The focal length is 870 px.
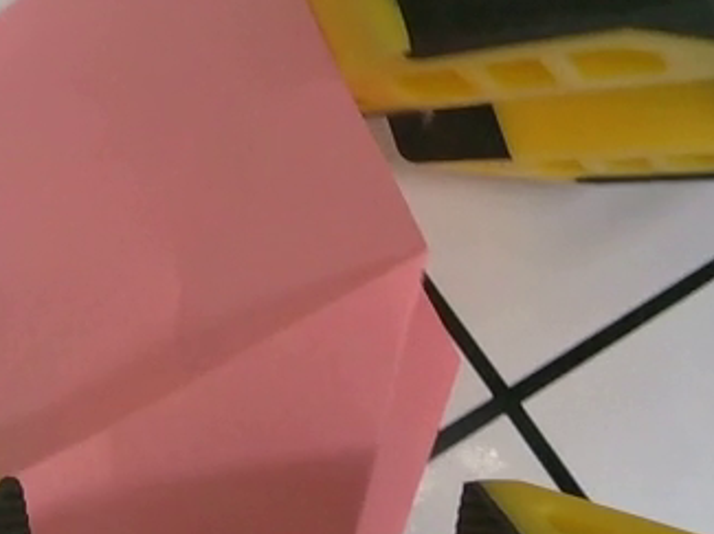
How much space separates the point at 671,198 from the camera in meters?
0.211

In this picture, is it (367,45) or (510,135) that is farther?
(510,135)

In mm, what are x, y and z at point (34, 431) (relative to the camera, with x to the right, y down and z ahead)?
(-58, 30, 151)

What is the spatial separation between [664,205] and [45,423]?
0.473ft

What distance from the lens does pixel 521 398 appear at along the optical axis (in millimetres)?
180

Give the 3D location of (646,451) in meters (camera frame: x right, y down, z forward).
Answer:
(0.056, 0.036, 0.182)

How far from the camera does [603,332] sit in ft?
0.627

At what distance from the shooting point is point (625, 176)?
175mm

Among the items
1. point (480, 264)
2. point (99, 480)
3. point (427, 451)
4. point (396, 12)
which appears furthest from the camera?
point (480, 264)

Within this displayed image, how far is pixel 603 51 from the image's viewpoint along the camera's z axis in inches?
4.11

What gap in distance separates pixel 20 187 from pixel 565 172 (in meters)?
0.107

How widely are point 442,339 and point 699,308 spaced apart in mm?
59

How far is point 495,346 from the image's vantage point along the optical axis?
0.603 ft

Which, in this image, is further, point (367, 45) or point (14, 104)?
point (14, 104)

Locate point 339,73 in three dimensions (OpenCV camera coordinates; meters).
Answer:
(-0.003, -0.027, 0.122)

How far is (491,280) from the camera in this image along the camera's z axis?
0.624ft

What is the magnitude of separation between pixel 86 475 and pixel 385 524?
0.178 ft

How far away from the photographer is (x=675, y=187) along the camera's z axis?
0.697 feet

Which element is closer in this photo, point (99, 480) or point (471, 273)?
point (99, 480)

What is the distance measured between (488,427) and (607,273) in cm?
4.7

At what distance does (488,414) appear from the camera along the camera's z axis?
17.7 centimetres

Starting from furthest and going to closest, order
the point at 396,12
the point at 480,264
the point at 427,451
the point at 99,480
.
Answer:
the point at 480,264
the point at 427,451
the point at 99,480
the point at 396,12
